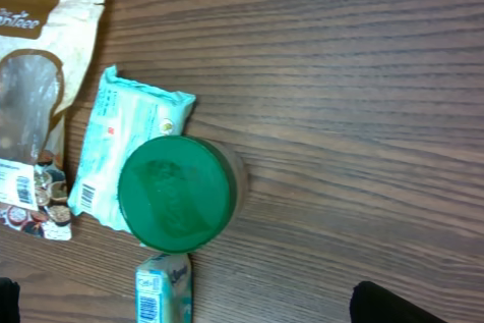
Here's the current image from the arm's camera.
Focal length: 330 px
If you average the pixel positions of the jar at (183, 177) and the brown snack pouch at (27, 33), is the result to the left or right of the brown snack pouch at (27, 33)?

Right

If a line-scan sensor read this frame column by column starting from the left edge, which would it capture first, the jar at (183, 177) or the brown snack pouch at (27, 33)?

The brown snack pouch

